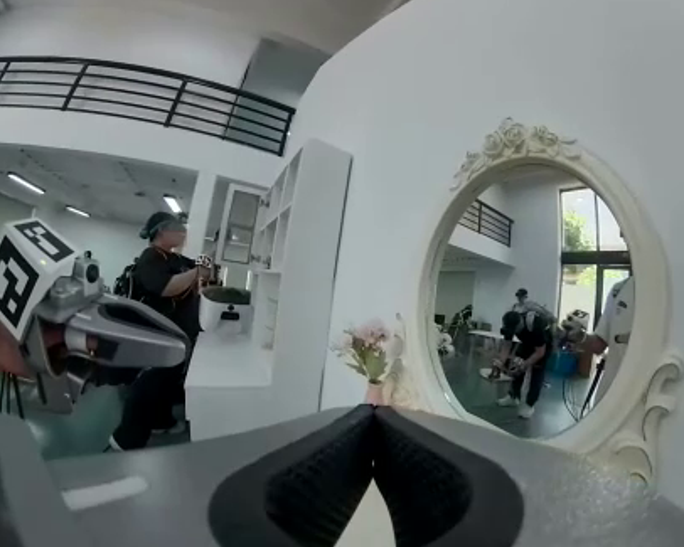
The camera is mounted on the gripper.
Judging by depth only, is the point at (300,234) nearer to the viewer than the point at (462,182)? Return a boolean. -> False
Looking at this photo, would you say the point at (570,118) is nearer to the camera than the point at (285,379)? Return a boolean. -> True
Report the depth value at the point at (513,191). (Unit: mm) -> 456
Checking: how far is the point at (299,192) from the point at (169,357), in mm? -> 1005
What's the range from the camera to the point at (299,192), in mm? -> 1103
